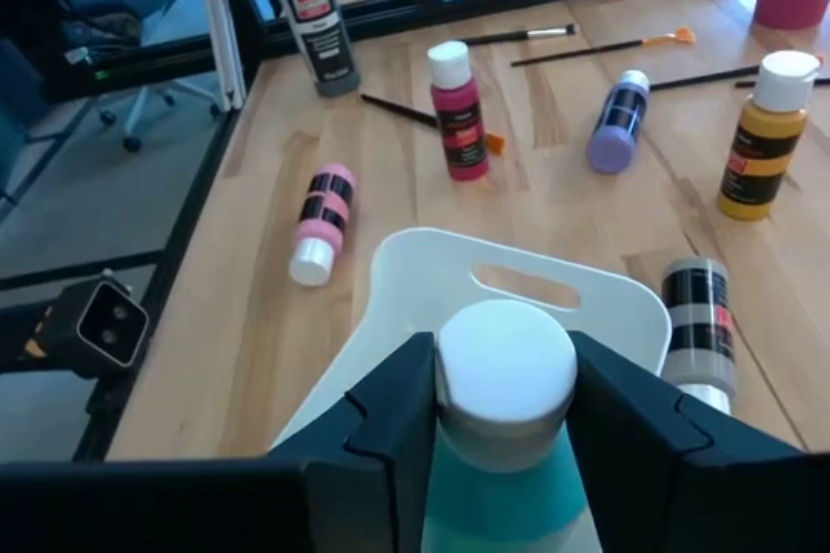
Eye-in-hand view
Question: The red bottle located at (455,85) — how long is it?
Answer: 10.0cm

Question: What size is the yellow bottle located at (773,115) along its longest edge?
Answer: 10.0cm

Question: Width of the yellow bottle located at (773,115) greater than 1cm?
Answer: Yes

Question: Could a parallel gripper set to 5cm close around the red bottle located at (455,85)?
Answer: Yes

